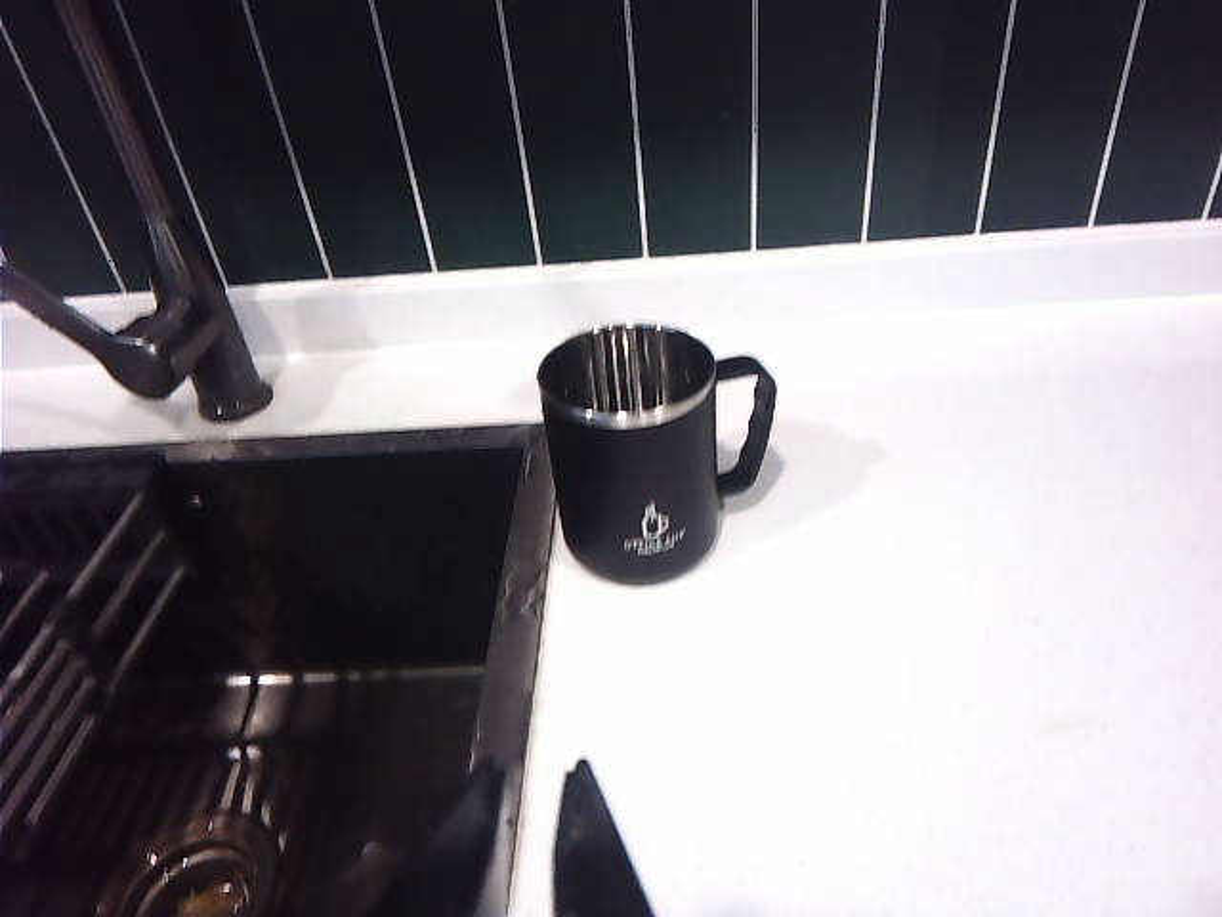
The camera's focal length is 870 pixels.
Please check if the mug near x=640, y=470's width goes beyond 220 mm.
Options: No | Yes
No
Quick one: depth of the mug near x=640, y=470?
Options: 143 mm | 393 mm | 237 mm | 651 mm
393 mm
